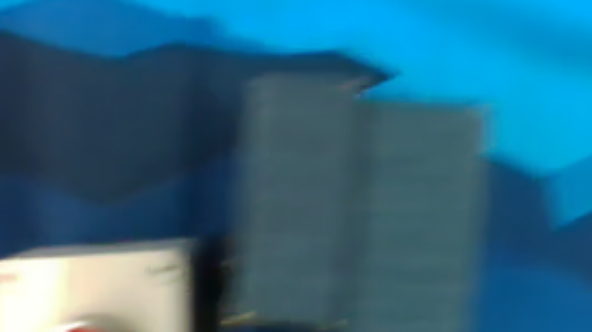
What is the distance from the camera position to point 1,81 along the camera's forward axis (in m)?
0.459

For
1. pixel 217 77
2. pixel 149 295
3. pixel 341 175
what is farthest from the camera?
pixel 217 77

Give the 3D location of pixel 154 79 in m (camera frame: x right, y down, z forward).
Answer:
(-0.064, -0.039, 0.453)

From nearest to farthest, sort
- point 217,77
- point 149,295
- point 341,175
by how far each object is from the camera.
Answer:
point 341,175 → point 149,295 → point 217,77

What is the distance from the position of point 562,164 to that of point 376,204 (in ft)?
0.547

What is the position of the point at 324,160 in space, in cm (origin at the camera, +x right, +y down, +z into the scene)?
(0.9, -0.2, 29.8)

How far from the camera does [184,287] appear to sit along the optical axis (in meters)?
0.375

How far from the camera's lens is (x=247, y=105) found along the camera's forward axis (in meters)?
0.449

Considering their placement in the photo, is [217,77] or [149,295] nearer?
[149,295]

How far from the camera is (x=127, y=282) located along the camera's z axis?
0.375m

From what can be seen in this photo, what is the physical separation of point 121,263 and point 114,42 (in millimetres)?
122

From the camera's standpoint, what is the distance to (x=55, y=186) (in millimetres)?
458

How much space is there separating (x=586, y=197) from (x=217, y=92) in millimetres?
174

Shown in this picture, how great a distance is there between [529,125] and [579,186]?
3.6cm

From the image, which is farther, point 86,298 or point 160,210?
point 160,210

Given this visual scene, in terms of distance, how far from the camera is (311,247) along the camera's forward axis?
0.300 m

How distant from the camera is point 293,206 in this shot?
300 mm

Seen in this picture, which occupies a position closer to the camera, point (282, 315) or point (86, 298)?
point (282, 315)

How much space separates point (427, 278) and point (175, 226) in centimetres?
17.9

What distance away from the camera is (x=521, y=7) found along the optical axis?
17.19 inches

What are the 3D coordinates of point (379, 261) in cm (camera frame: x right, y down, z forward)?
(2.6, 2.9, 30.2)

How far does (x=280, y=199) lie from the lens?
0.300m

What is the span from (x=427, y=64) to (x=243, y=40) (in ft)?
0.274
